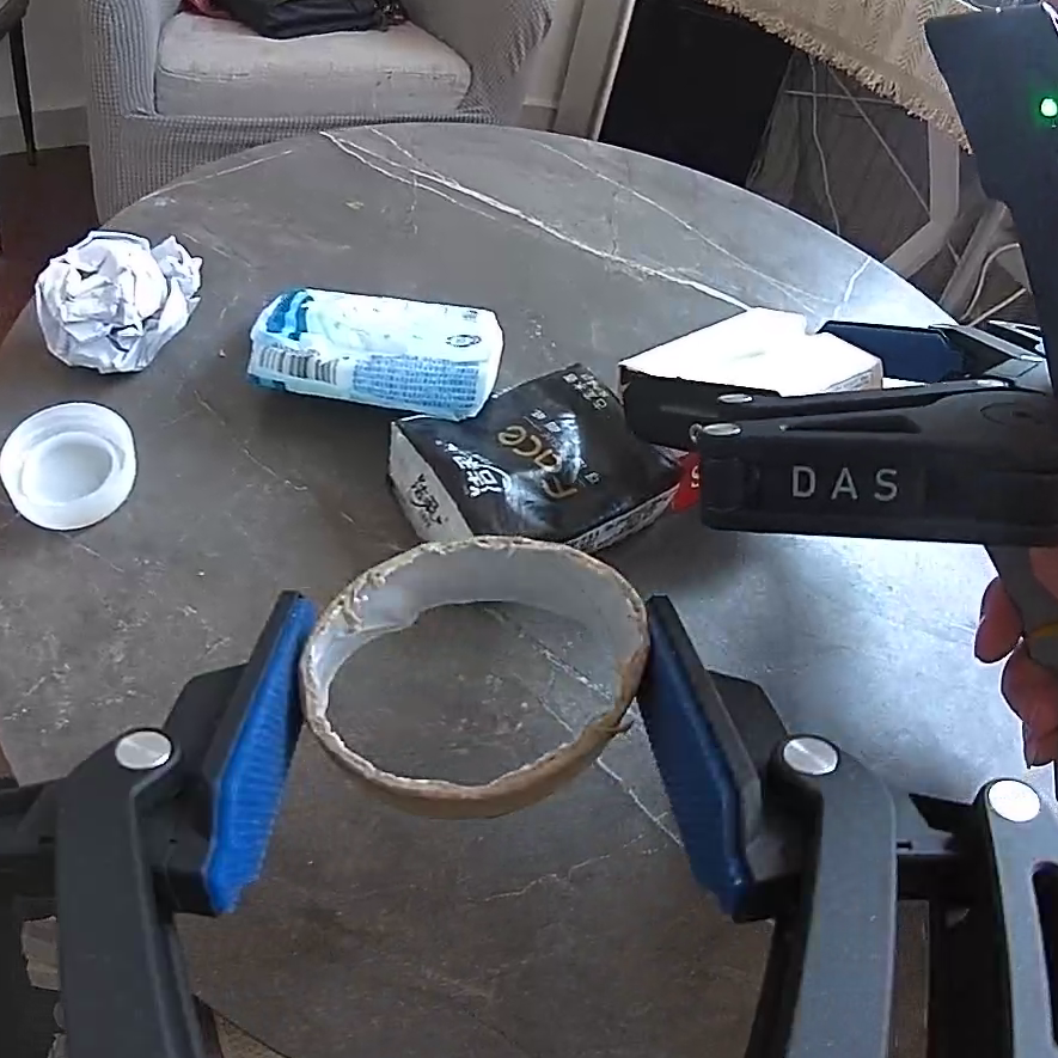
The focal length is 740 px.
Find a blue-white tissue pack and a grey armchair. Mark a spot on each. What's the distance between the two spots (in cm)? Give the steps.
Blue-white tissue pack: at (421, 358), depth ≈ 20.7 cm
Grey armchair: at (182, 92), depth ≈ 89.9 cm
Difference in the image plane ≈ 59.4 cm
Depth difference = 89.9 - 20.7 = 69.2 cm
Straight-line distance = sqrt(difference in the image plane^2 + depth difference^2) = sqrt(59.4^2 + 69.2^2) = 91.2 cm
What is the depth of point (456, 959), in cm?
12.1
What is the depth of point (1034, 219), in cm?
9.9
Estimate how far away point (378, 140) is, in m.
0.390
